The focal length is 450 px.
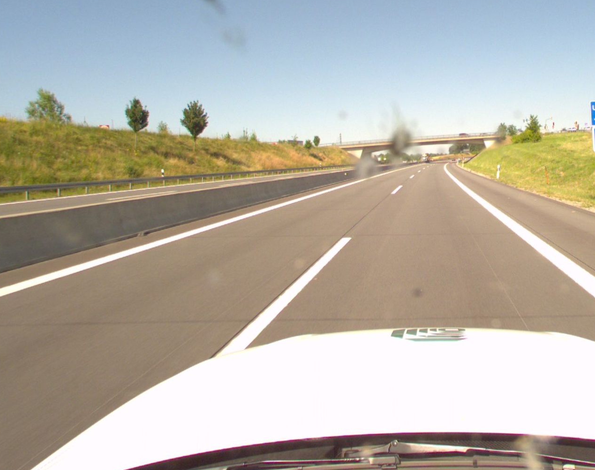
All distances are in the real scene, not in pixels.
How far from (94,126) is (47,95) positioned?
808cm

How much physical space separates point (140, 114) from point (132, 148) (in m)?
3.37

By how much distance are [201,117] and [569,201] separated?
50.8m

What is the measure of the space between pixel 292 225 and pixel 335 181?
19.9 meters

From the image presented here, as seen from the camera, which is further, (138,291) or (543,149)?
(543,149)

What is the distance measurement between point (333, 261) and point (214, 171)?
163ft

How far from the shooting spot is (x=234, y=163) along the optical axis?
63429 millimetres

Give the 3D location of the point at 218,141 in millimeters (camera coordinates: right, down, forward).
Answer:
(-10628, -13372, 69298)

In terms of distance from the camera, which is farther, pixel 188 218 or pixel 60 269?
pixel 188 218

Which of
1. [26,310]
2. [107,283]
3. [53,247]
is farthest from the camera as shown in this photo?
[53,247]

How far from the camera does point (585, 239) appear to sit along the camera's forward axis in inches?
288

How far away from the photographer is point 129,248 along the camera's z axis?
9.33 m

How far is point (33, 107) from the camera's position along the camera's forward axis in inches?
2100

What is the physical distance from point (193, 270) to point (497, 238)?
5097 mm

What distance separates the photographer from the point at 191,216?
43.5ft

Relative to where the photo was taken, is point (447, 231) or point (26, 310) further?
point (447, 231)

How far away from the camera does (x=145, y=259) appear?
827 centimetres

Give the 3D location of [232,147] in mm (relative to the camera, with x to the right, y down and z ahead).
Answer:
(-8890, -12742, 70662)

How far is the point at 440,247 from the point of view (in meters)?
7.58

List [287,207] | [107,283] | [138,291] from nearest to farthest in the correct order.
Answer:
1. [138,291]
2. [107,283]
3. [287,207]

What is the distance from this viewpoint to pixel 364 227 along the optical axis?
10361mm

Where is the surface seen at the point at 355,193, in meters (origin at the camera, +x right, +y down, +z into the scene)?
(2.70, -1.82, 20.85)

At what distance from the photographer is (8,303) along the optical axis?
6313 millimetres
